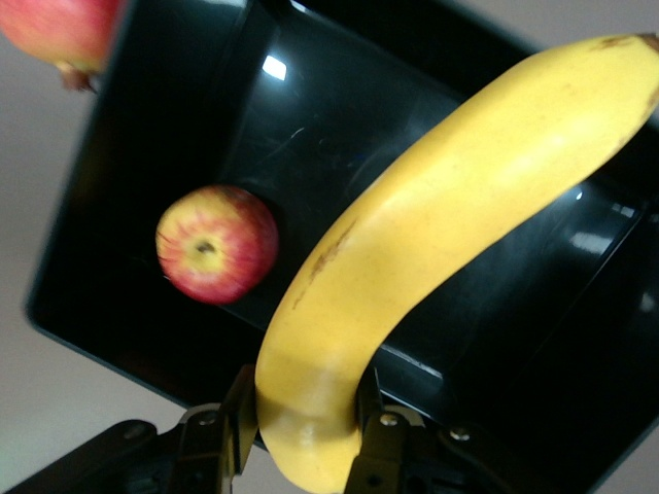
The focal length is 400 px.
Tell me the distance from the viewpoint to the banana located at (x=442, y=226). In millimeters, please. -> 108 millimeters.
Camera-to-box located at (x=124, y=185) range (millimeters)? -> 234 millimeters.
Camera distance of the spot at (x=461, y=171) (millimeters)? -> 103 millimeters.
Who's closer to the camera, the spot at (x=262, y=293) or the spot at (x=491, y=110)? -> The spot at (x=491, y=110).
For this image, determine the depth of the spot at (x=16, y=295). In millimeters, please. -> 336 millimeters.
